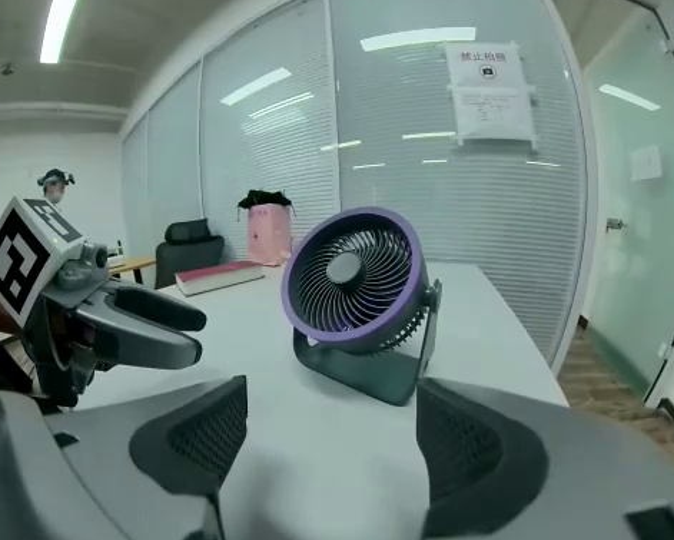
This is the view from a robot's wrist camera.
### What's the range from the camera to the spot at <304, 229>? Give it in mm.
Approx. 1109 mm.

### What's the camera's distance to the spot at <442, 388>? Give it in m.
Approx. 0.071 m.

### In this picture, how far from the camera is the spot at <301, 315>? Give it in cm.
Approx. 21.6 cm.

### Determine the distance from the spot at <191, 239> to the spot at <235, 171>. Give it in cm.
Approx. 55.8 cm.

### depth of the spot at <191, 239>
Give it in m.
Approx. 1.295 m.

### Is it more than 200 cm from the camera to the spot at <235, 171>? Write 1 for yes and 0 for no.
0

